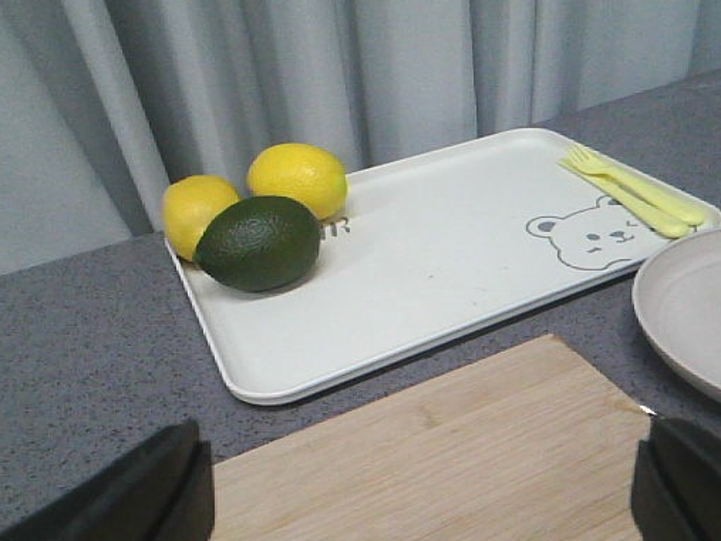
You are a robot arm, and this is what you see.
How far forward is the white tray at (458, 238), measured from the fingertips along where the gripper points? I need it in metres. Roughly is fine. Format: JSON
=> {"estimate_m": 0.44}
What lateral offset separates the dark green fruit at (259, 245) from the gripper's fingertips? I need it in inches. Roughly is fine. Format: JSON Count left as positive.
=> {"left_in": 4}
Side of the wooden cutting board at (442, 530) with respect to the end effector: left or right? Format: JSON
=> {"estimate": "right"}
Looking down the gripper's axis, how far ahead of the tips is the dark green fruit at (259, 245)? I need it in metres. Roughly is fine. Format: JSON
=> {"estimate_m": 0.36}
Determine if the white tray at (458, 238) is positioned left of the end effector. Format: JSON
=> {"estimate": false}
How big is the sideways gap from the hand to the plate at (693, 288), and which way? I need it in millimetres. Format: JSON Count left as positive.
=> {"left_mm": -187}
